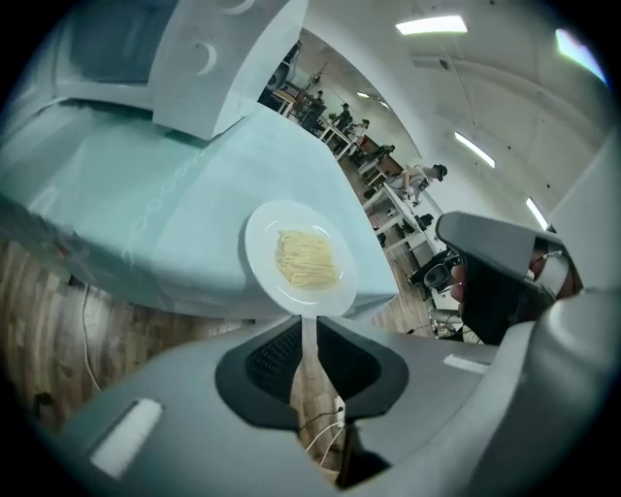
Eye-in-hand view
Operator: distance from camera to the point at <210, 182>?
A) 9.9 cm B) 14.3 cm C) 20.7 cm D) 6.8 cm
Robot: B
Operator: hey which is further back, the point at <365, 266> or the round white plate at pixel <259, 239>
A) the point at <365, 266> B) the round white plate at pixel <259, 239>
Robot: A
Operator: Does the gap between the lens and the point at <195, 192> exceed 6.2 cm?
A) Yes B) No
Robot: A
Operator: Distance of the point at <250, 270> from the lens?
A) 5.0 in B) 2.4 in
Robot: A
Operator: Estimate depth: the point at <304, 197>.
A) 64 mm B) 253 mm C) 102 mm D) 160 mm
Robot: B
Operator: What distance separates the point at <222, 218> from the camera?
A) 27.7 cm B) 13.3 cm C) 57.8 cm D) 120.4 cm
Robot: B
